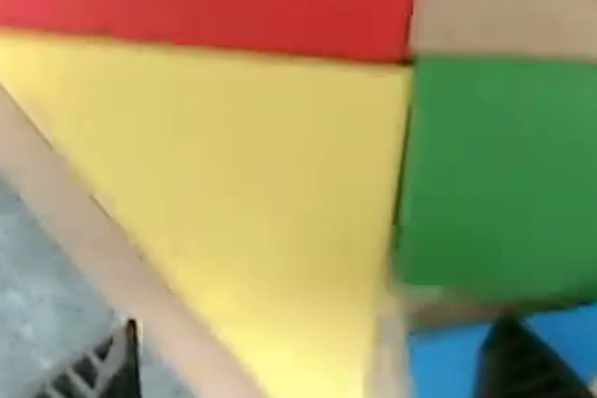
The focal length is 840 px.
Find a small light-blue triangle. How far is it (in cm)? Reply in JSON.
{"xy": [584, 336], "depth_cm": 12.6}
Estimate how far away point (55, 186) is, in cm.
13.2
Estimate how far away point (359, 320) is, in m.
0.132
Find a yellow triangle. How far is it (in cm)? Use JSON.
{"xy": [246, 168], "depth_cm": 12.7}
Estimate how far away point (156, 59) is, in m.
0.125
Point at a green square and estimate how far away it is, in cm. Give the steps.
Position in the image: (535, 160)
Opposite edges: (526, 298), (542, 60)
Size in pixels = √((542 − 526)² + (298 − 60)²) = 239 px
True size ≈ 3.5 cm
Distance from the camera = focal length × true size ÷ size in pixels = 840 × 3.5 ÷ 239 = 12.3 cm
